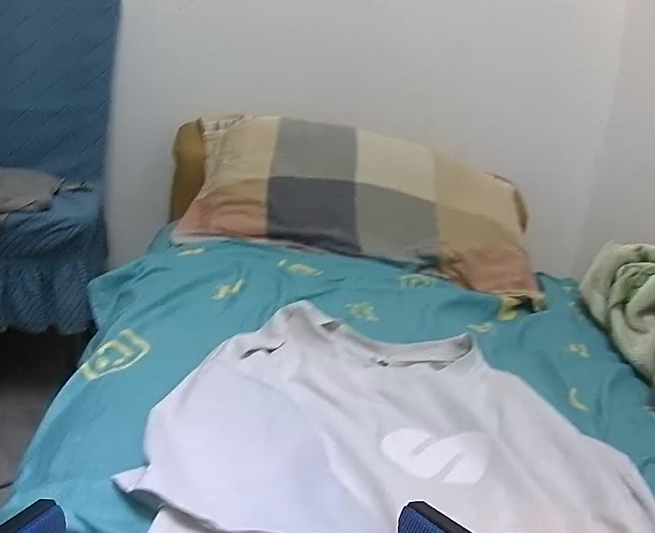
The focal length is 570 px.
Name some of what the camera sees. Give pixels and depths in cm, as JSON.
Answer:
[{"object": "grey garment", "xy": [1, 194], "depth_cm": 96.2}, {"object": "blue chair", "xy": [32, 148], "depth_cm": 121.4}]

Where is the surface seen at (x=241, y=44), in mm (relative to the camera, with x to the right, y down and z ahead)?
(-184, -537, 1273)

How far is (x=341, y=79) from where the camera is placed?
1.319 meters

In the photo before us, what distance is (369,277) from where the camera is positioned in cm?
96.7

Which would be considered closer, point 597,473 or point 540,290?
point 597,473

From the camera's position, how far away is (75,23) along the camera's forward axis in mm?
1167

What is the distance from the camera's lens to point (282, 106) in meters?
1.326

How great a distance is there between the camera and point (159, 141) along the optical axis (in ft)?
4.355

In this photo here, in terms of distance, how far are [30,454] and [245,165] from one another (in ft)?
2.681

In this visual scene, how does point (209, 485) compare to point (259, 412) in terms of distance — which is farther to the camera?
point (259, 412)

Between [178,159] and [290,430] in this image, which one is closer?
[290,430]

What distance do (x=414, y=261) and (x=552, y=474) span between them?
2.164ft

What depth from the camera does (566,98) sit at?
1.411 m

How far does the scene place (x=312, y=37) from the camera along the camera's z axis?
128.3cm

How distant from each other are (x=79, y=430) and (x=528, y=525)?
39.7cm

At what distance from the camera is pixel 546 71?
1383mm

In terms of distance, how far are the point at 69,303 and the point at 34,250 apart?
5.29 inches

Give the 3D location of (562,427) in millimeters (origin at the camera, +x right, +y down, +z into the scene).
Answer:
(257, 159, 553)
